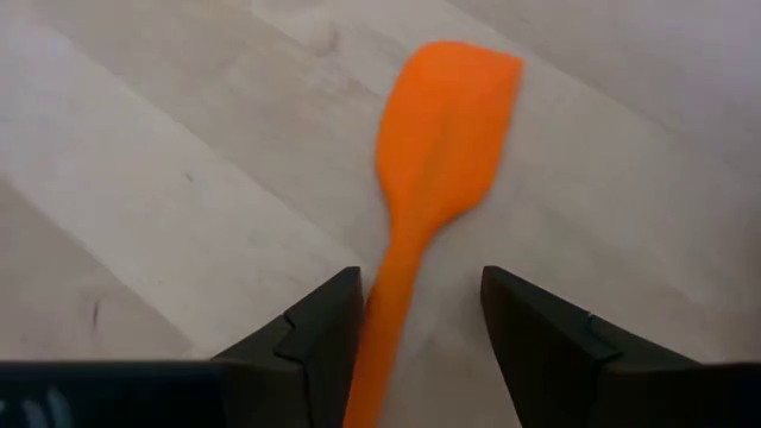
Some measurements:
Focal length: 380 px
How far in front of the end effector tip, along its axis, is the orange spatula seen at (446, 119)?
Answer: 1.1 in
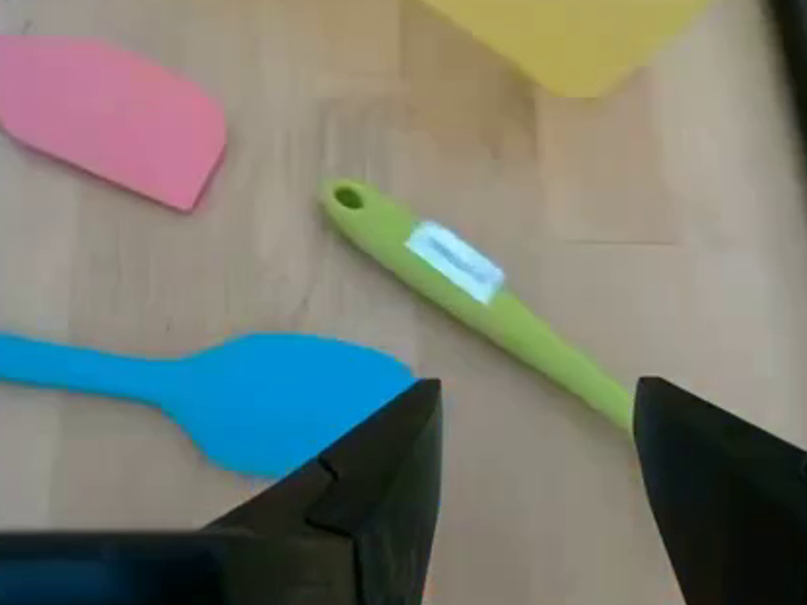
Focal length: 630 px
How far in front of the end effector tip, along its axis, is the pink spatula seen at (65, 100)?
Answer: 3.5 in
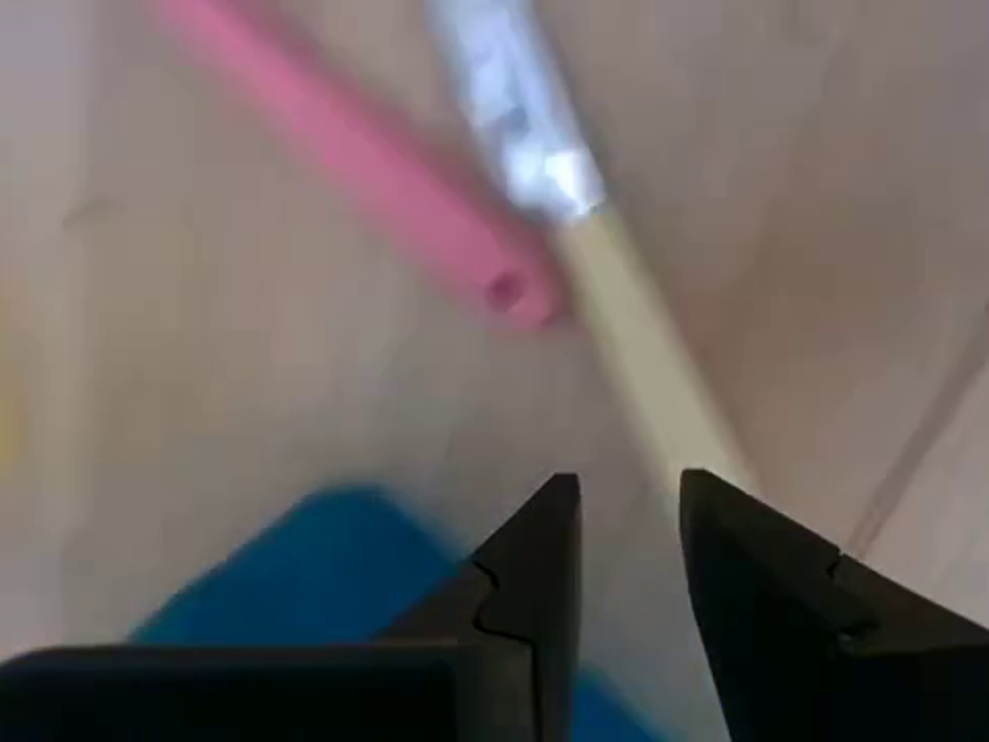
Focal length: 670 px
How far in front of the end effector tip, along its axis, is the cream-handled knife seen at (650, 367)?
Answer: 1.6 in
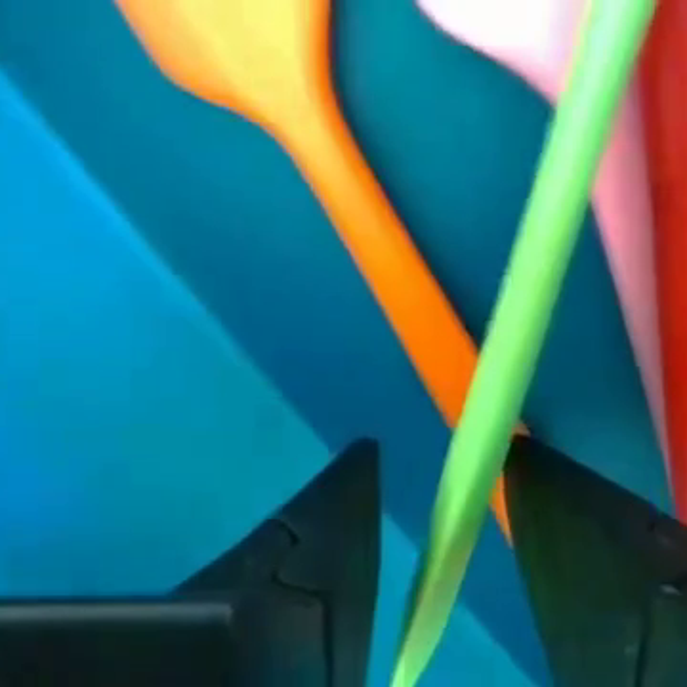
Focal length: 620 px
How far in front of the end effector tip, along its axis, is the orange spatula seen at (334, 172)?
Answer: 0.7 in
